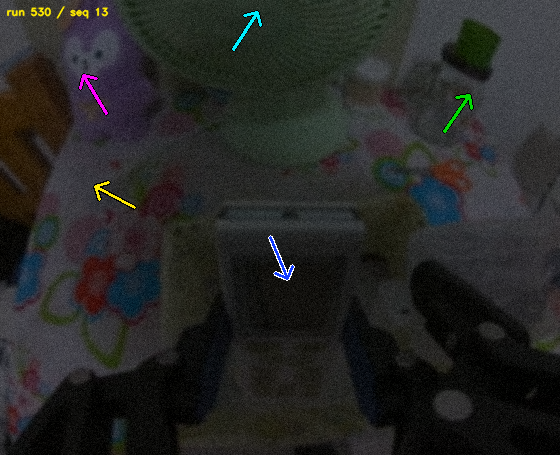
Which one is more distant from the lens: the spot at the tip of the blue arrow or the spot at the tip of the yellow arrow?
the spot at the tip of the yellow arrow

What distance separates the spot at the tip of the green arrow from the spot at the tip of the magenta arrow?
roughly 19.3 inches

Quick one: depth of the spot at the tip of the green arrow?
roughly 11.8 inches

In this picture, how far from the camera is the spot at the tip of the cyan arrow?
roughly 6.2 inches

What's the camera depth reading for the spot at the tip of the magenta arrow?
roughly 11.3 inches

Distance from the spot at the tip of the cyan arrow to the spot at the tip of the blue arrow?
roughly 6.6 inches

